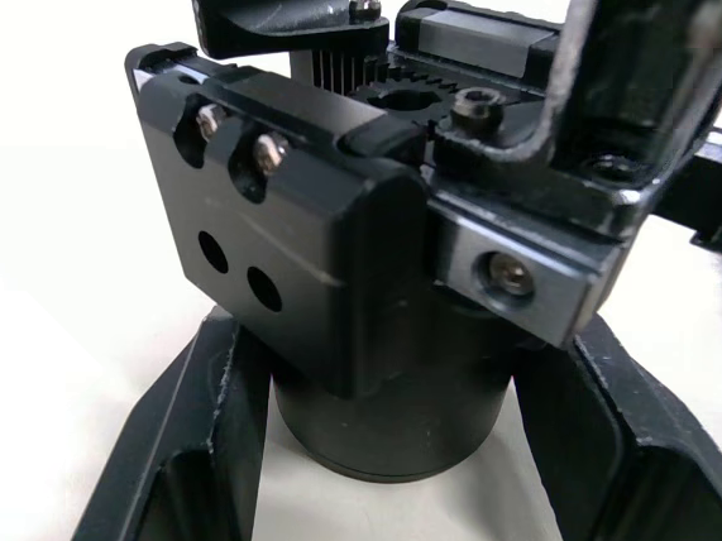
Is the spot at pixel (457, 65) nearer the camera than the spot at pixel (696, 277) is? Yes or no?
Yes.
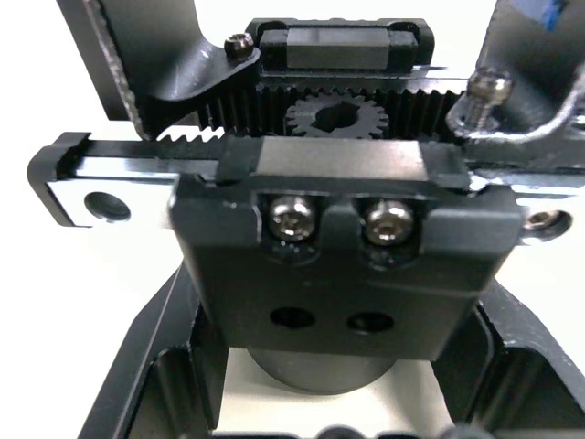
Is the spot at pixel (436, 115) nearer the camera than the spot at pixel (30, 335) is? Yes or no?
Yes.
